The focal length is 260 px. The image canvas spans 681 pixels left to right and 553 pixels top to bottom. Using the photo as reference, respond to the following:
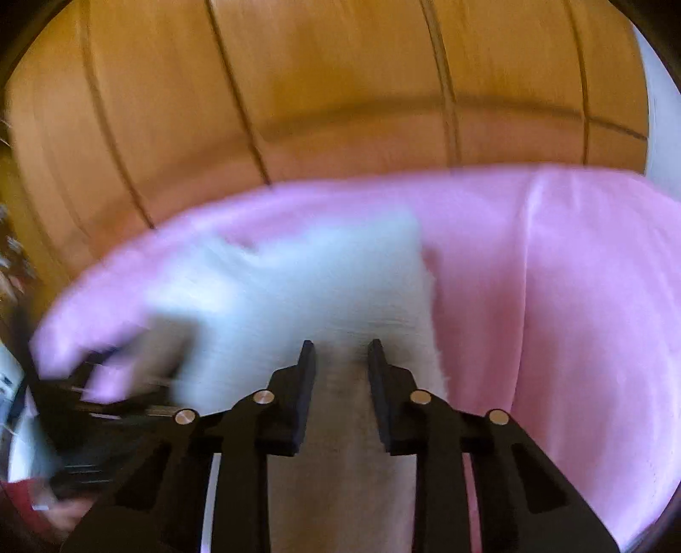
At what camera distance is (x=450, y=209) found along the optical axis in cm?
31.7

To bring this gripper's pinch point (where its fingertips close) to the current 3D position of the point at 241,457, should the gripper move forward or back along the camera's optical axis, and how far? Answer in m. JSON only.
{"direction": "back", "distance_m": 0.075}

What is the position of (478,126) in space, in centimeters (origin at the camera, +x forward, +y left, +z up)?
(37.1, -26.1, 29.8)

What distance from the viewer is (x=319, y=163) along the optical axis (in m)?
0.468

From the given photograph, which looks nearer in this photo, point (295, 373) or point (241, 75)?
point (295, 373)

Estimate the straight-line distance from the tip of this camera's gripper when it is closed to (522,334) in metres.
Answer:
0.152

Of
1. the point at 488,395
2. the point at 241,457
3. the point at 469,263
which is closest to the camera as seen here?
the point at 241,457

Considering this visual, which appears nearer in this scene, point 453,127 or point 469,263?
point 469,263

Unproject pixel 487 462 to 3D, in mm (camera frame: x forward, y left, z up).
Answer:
(54, -43, -51)

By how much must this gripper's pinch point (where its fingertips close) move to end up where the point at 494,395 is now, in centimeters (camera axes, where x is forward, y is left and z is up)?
(1.4, -10.4, -3.8)

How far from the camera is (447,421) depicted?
6.7cm

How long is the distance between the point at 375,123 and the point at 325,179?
0.499ft

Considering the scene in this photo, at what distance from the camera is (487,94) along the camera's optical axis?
31.9 centimetres

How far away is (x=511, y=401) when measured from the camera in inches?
5.39

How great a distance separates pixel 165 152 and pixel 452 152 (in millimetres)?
606

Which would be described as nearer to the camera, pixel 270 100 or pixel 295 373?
pixel 295 373

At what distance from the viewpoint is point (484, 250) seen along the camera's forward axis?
246mm

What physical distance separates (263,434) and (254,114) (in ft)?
1.670

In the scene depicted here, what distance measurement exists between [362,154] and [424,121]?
0.442 ft

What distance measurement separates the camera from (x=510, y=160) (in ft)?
1.314

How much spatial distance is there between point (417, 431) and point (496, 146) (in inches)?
20.98

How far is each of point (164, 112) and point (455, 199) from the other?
1.939ft

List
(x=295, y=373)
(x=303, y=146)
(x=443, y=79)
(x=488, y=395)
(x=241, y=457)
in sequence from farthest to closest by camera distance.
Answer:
(x=303, y=146), (x=443, y=79), (x=488, y=395), (x=295, y=373), (x=241, y=457)

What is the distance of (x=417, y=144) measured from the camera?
420mm

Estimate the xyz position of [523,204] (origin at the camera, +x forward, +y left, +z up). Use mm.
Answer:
(286, -258, 113)

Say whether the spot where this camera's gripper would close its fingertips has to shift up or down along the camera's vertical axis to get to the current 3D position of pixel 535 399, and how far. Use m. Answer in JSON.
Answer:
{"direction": "down", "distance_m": 0.044}

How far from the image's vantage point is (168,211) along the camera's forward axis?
0.547 meters
